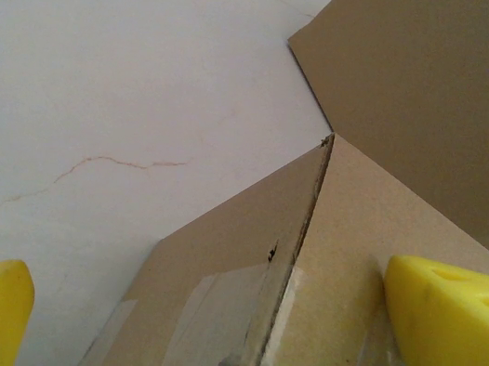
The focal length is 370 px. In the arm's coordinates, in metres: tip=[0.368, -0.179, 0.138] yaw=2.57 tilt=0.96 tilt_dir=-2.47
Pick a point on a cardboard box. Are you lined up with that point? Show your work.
Cardboard box: at (268, 281)
Where the gripper would land if it went straight down: (108, 297)
Offset right in the image ≈ 0.008 m
Offset up in the image ≈ -0.002 m
Image right, in the arm's axes = (cos(yaw), sin(yaw)) = (cos(2.57), sin(2.57)) = (-0.841, 0.541)
Image up, in the arm's axes = (-sin(yaw), cos(yaw)) = (-0.541, -0.841)
Move = offset right × image right + offset up × image up = 0.008 × (-0.841, 0.541) + (-0.002) × (-0.541, -0.841) = (-0.006, 0.006) m
Target = tip + move = (0.368, -0.179) + (-0.006, 0.006) = (0.362, -0.173) m
Length of the move = √((-0.006)² + 0.006²) = 0.008 m
Lined up (within 0.02 m)? 0.008 < 0.02, so yes
